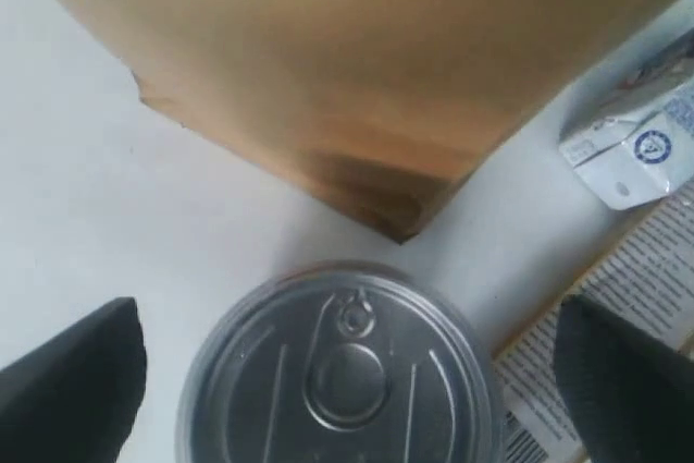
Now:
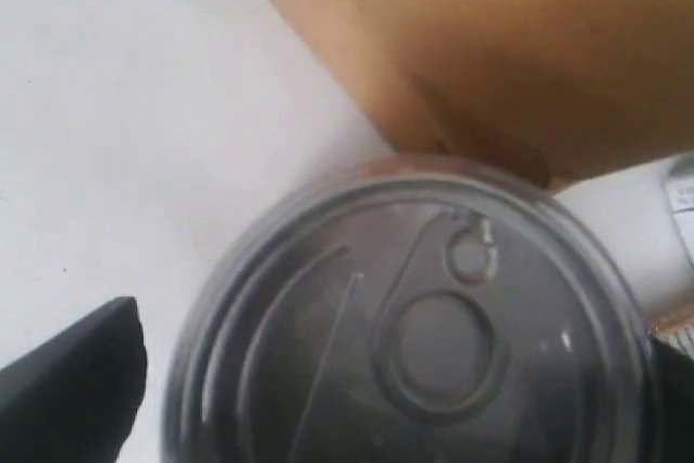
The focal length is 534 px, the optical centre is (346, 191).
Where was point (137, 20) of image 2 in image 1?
[100, 181]
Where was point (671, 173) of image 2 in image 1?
[561, 138]
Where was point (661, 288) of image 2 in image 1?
[585, 232]
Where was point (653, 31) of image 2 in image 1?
[377, 132]
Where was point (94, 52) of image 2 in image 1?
[76, 218]
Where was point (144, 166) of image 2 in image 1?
[142, 289]
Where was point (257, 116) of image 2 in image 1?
[214, 218]
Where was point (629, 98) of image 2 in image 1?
[402, 161]
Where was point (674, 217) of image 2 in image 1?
[575, 171]
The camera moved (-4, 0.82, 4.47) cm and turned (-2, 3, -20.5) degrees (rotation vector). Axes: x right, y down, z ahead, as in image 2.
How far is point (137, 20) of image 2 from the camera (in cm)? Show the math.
Same point in image 1: (100, 181)
Lens distortion: small
Corrected for the turn = (100, 181) rotated by (2, -3, 20.5) degrees = (88, 69)
Parallax in x = 88 - 137 = -49 px
Pixels from centre = 88 - 346 = -258 px
Depth = (focal length × move right - pixels from centre × move ahead) / parallax = (534 × (-4) - (-258) × 4.47) / (-49) = (-2136 - (-1153.26)) / (-49) = -982.74 / (-49) = 20.1 cm
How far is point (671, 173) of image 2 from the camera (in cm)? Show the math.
Same point in image 1: (561, 138)
Lens distortion: small
Corrected for the turn = (561, 138) rotated by (2, -3, 20.5) degrees = (538, 193)
Parallax in x = 538 - 671 = -133 px
Pixels from centre = 538 - 346 = 192 px
Depth = (focal length × move right - pixels from centre × move ahead) / parallax = (534 × (-4) - 192 × 4.47) / (-133) = (-2136 - 858.24) / (-133) = -2994.24 / (-133) = 22.5 cm
